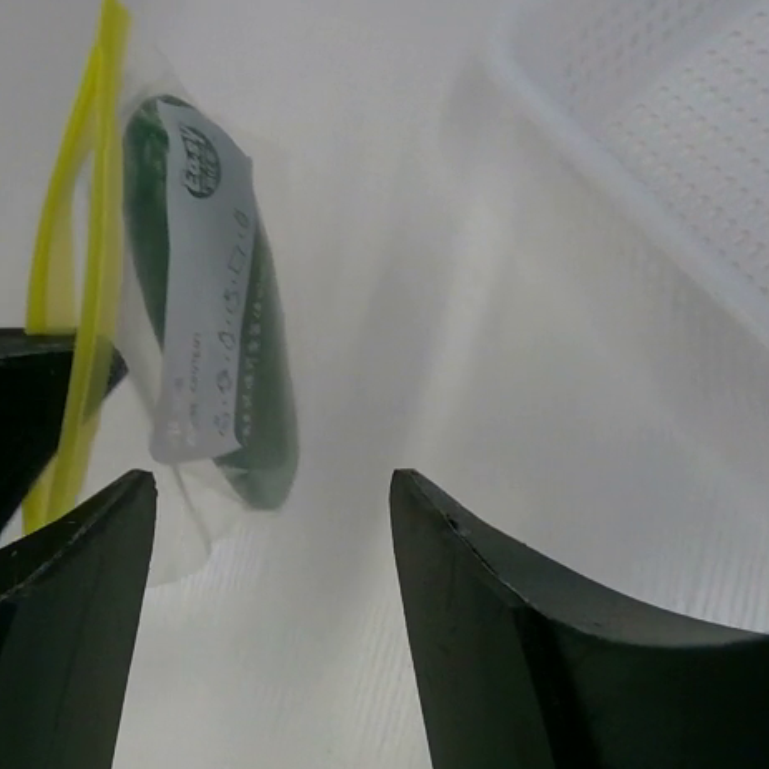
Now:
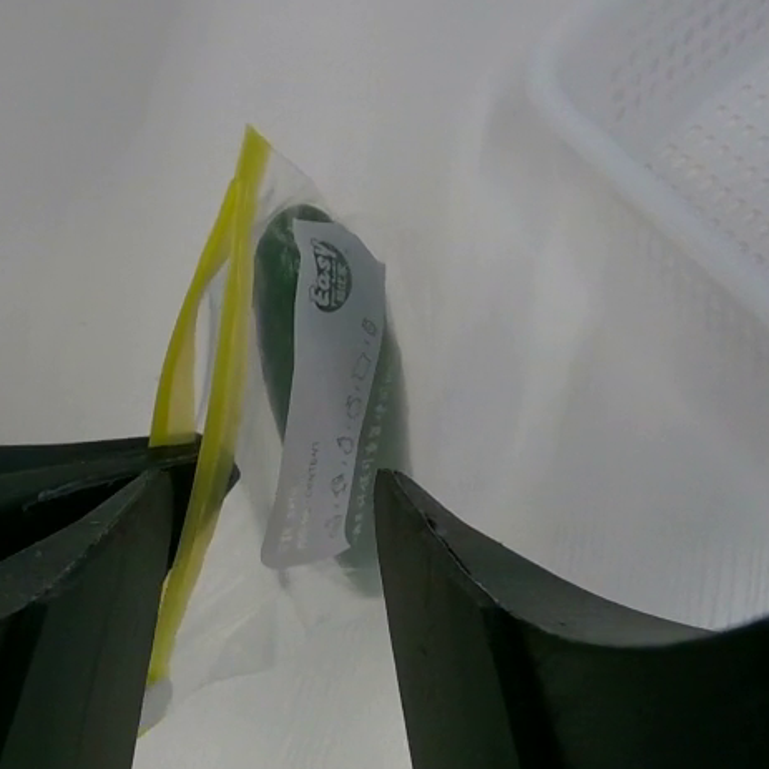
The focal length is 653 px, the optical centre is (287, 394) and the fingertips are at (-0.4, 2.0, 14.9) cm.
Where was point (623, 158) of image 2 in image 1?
[570, 122]
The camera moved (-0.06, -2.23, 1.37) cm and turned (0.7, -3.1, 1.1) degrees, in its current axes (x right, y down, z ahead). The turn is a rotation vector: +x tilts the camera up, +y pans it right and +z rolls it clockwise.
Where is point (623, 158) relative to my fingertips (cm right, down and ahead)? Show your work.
In image 1: (570, 122)
Lens distortion: small
Corrected for the turn = (570, 122) rotated by (-0.7, 3.1, -1.1) degrees = (606, 119)
Disparity in y = 119 - 158 = -39 px
Pixels from centre = 119 - 394 = -275 px
Depth = (focal length * move down - pixels from centre * move ahead) / disparity = (653 * (-2.23) - (-275) * 1.37) / (-39) = (-1456.19 - (-376.75)) / (-39) = -1079.44 / (-39) = 27.7 cm
Right of the camera ≈ 14.5 cm
Down from the camera ≈ -10.1 cm
Offset = (right, down, depth) - fingertips = (14.5, -10.1, 27.7) - (-0.4, 2.0, 14.9) = (14.9, -12.1, 12.8) cm
Between the fingers? no
